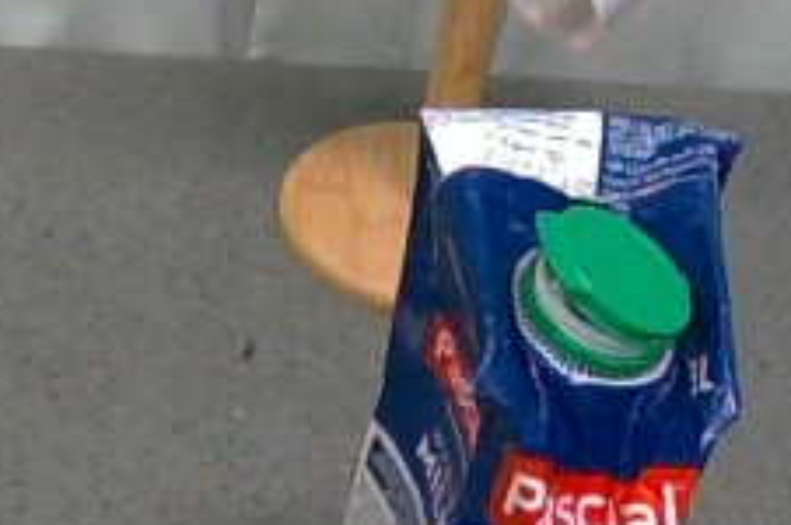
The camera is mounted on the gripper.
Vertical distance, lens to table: 34.8 cm
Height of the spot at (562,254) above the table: 19.6 cm
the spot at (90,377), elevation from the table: 0.0 cm
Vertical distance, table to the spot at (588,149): 19.8 cm
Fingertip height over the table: 27.7 cm
